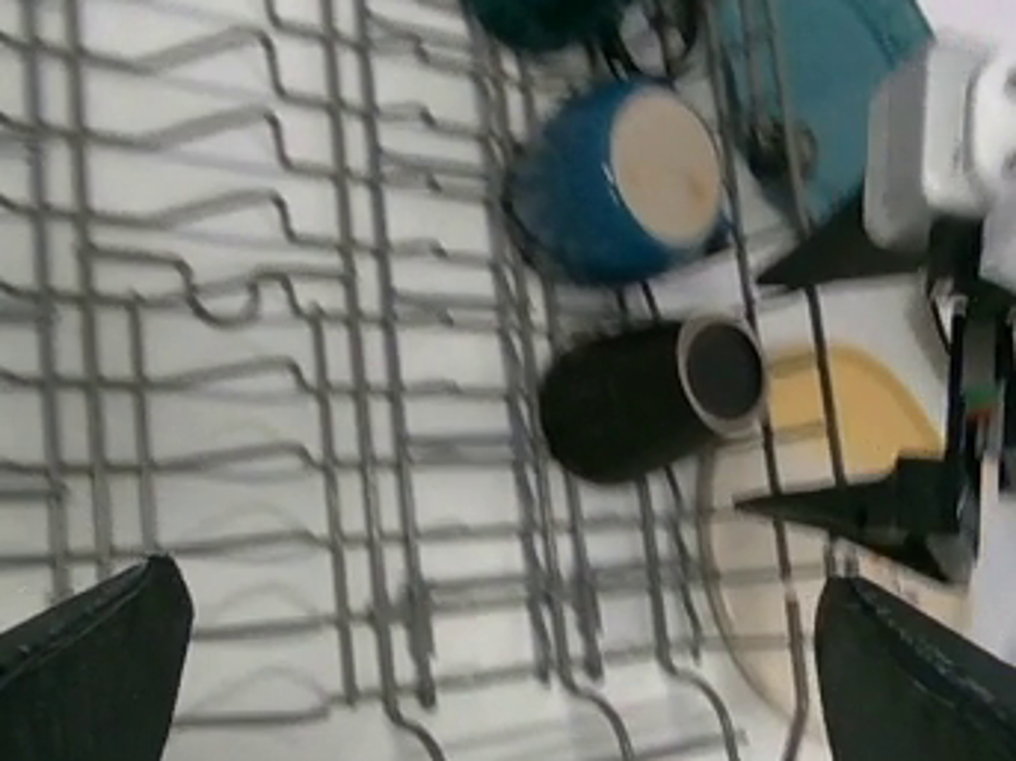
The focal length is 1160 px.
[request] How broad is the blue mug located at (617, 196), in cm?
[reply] 9.1 cm
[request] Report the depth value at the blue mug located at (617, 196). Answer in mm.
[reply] 453 mm
